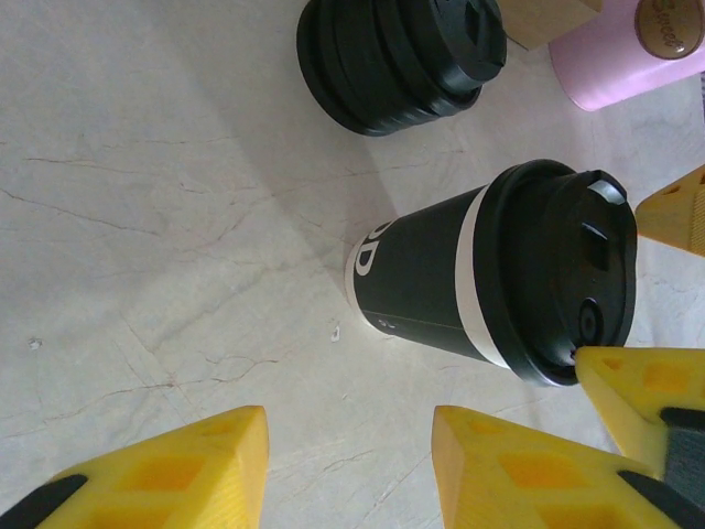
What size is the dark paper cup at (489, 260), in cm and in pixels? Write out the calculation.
True span ≈ 12.3 cm
Edge pixels: (368, 235), (634, 290)
Span in pixels = √((634 - 368)² + (290 - 235)²) = 272 px
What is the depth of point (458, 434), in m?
0.075
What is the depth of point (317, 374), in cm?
23.3
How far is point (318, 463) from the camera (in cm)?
22.9
